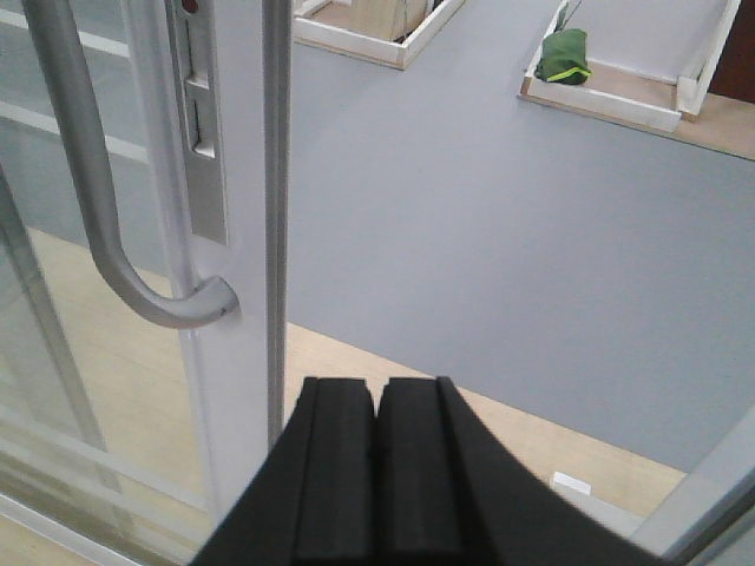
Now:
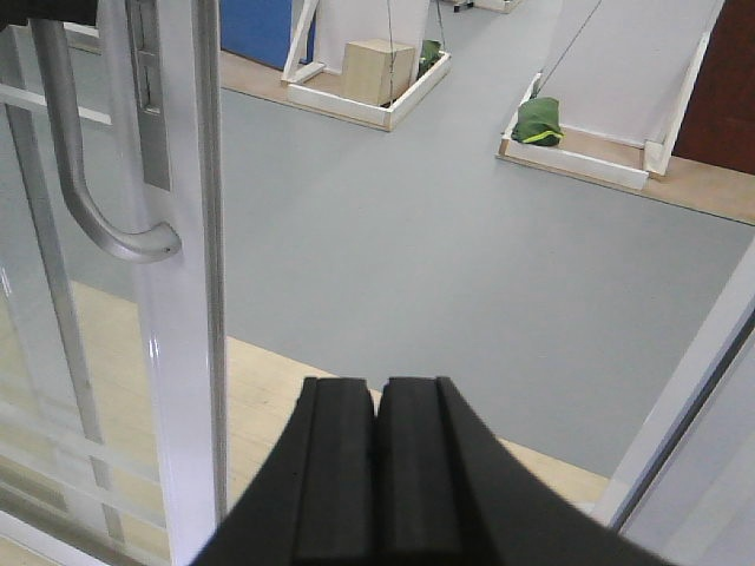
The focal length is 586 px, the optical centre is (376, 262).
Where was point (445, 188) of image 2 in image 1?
[463, 133]
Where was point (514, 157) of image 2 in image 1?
[538, 97]
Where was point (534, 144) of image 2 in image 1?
[560, 82]
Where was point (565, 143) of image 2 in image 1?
[592, 80]
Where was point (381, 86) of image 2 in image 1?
[394, 19]
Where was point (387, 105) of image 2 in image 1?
[401, 40]
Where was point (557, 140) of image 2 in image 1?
[584, 78]
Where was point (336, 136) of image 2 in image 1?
[347, 76]
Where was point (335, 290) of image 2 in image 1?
[348, 251]
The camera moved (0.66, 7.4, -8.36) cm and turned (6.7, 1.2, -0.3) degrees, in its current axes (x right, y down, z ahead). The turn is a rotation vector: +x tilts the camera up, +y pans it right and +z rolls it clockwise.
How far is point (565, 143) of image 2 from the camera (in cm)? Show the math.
In image 1: (592, 80)
Lens distortion: small
With the camera's turn undone = (592, 80) rotated by (-6.7, -1.2, 0.3) degrees = (573, 155)
Parallax in y = 155 - 143 = 12 px
Pixels from centre = 155 - 262 = -107 px
Depth = (focal length * move down - pixels from centre * move ahead) / parallax = (586 * 7.4 - (-107) * (-8.36)) / 12 = (4336.4 - 894.52) / 12 = 3441.88 / 12 = 286.8 cm
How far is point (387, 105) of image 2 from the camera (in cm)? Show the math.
In image 1: (401, 40)
Lens distortion: small
With the camera's turn undone = (401, 40) rotated by (-6.7, -1.2, 0.3) degrees = (389, 116)
Parallax in y = 116 - 105 = 11 px
Pixels from centre = 116 - 262 = -146 px
Depth = (focal length * move down - pixels from centre * move ahead) / parallax = (586 * 7.4 - (-146) * (-8.36)) / 11 = (4336.4 - 1220.56) / 11 = 3115.84 / 11 = 283.3 cm
